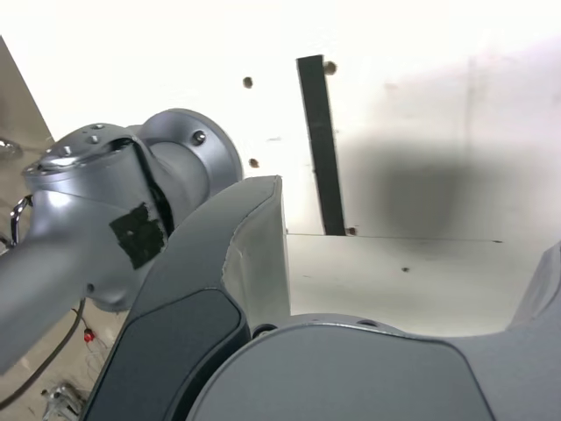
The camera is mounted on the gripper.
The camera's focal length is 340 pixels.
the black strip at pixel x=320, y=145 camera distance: 26.9 cm
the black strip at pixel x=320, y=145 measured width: 1.8 cm
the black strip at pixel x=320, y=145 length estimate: 14.8 cm
